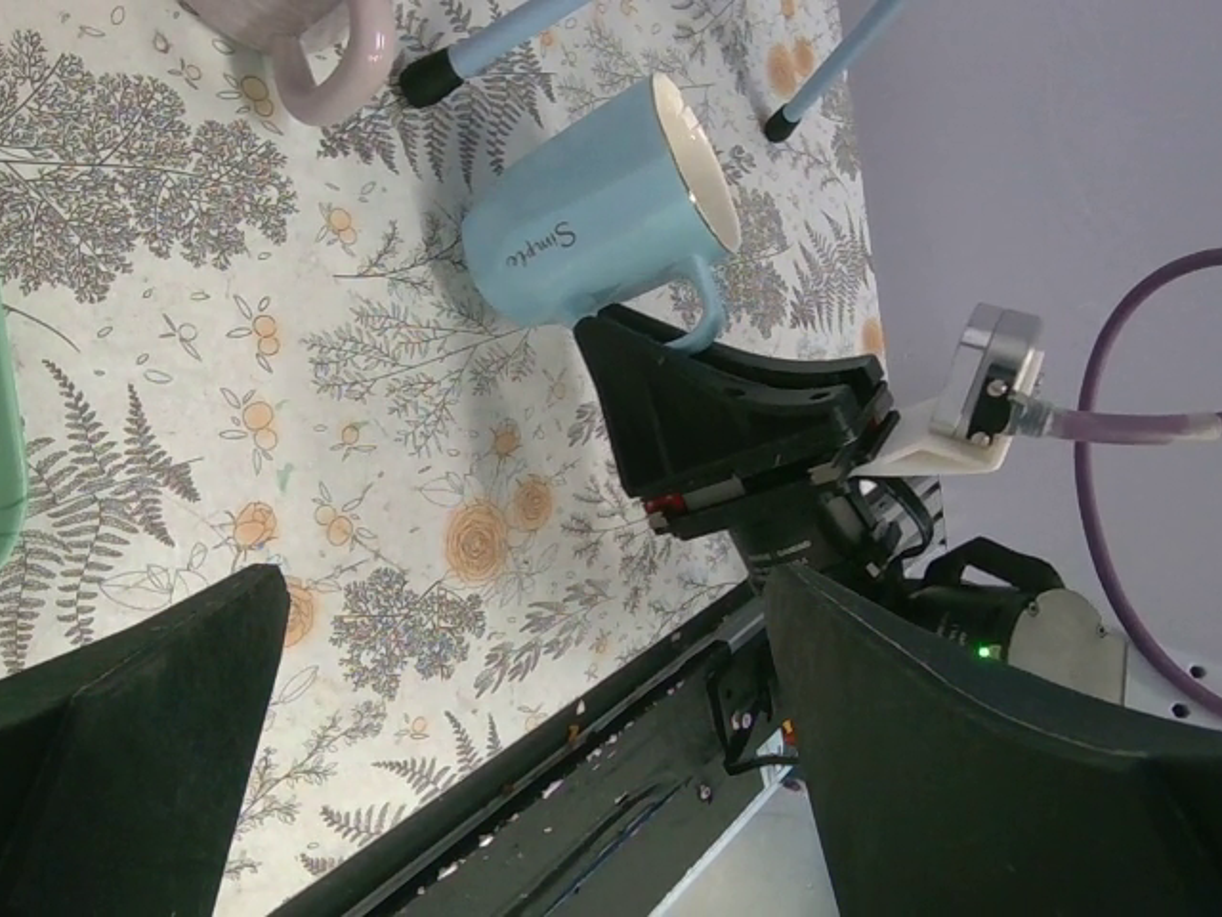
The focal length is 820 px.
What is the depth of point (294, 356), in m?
0.342
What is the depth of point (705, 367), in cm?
33.5
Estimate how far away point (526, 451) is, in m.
0.433
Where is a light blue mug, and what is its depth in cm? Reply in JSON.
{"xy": [602, 220], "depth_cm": 33.5}
